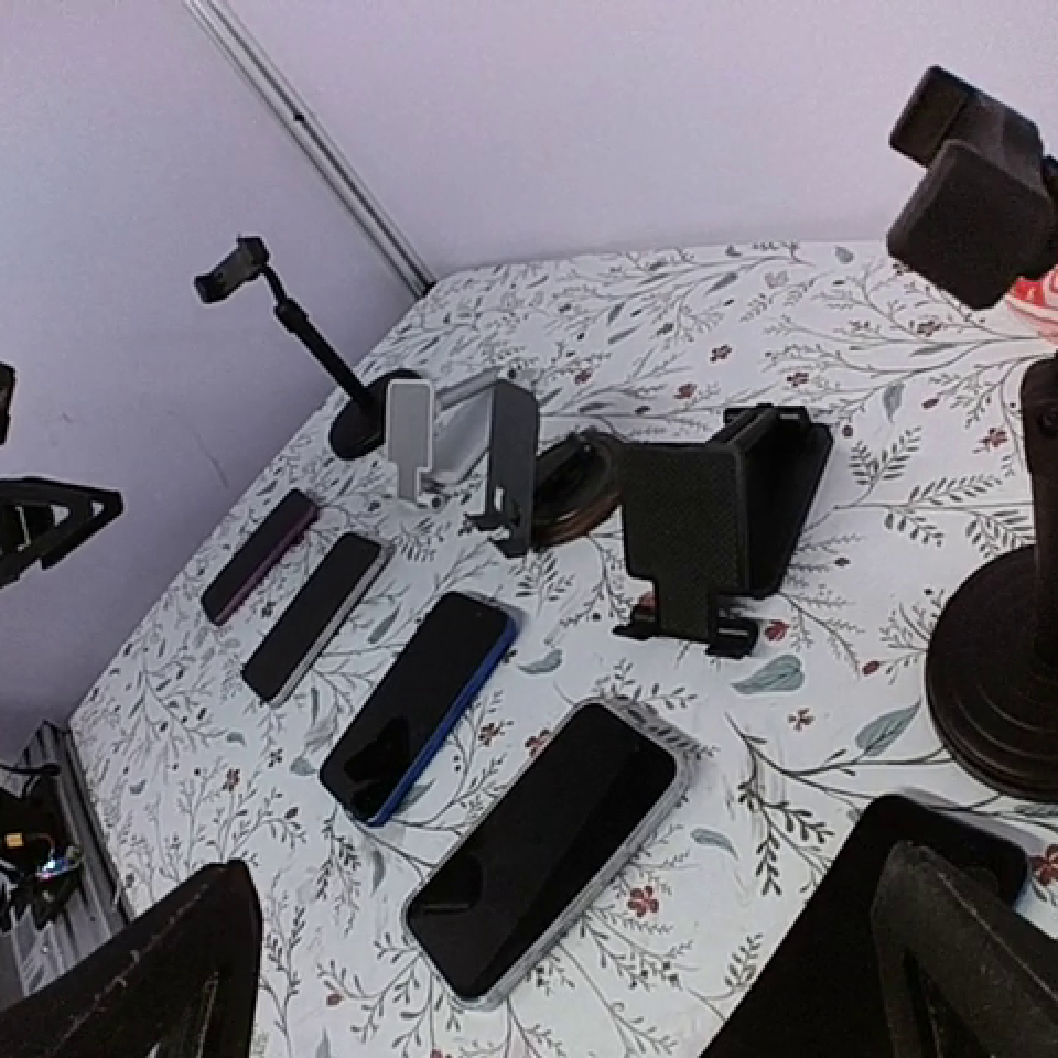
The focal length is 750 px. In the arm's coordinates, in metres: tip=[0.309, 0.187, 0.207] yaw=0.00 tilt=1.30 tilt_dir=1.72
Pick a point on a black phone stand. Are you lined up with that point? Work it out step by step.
Black phone stand: pixel (717, 508)
Spot straight below the gripper: (834, 1029)
Offset right in the image ≈ 0.006 m (measured parallel to the ground, though from here the point appears left of the landing spot)
Offset up in the image ≈ 0.214 m
Image right, in the arm's axes = (cos(yaw), sin(yaw)) = (cos(0.00), sin(0.00)) = (1.000, 0.000)
Image up, in the arm's axes = (-sin(yaw), cos(yaw)) = (0.000, 1.000)
Move = offset right × image right + offset up × image up = 0.006 × (1.000, 0.000) + 0.214 × (0.000, 1.000) = (0.006, 0.214) m
New position = tip + move = (0.309, 0.187) + (0.006, 0.214) = (0.315, 0.401) m
Distance to move = √(0.006² + 0.214²) = 0.214 m
Lined up (within 0.02 m)? 0.214 ≥ 0.02, so no
